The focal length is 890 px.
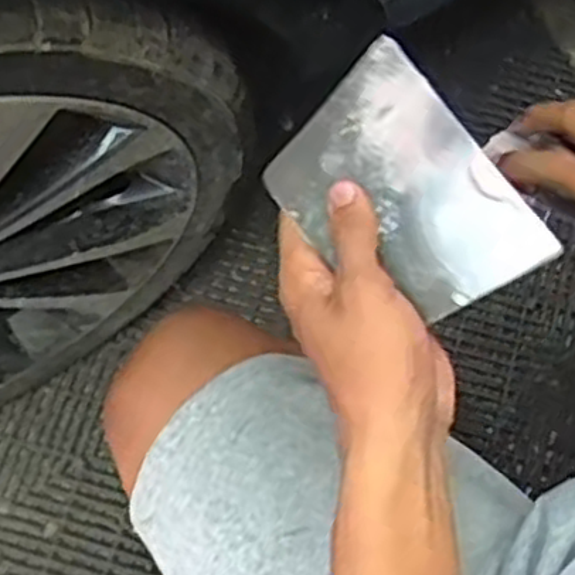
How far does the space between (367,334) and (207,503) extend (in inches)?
8.72

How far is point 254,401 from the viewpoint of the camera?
0.599m

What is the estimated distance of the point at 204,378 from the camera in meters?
0.605

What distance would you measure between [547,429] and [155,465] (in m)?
0.485

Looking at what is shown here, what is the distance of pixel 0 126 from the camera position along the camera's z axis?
56.5 centimetres

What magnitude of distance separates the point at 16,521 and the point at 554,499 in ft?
2.070

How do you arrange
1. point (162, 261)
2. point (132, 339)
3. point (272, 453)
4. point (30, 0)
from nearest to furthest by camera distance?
1. point (30, 0)
2. point (272, 453)
3. point (162, 261)
4. point (132, 339)

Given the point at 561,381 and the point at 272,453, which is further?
the point at 561,381

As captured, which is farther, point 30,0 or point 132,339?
point 132,339

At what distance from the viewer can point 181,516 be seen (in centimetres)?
59.0

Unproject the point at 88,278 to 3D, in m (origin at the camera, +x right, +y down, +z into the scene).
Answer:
(-0.180, -0.011, 0.851)

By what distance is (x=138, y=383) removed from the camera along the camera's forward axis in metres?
0.610

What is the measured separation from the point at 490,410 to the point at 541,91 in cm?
38.9

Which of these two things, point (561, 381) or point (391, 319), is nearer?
point (391, 319)

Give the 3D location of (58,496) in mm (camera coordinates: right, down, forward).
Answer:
(-234, 214, 992)

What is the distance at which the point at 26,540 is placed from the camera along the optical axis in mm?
991

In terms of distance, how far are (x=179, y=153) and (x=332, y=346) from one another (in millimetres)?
333

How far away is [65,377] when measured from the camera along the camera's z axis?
3.349 feet

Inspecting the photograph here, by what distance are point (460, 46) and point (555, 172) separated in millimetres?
600

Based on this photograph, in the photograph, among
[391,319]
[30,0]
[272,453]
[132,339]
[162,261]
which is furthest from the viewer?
[132,339]

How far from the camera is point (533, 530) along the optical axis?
0.564 m

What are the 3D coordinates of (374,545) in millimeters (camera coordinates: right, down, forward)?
(40, 113, 404)

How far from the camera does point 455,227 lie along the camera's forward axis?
0.435 metres
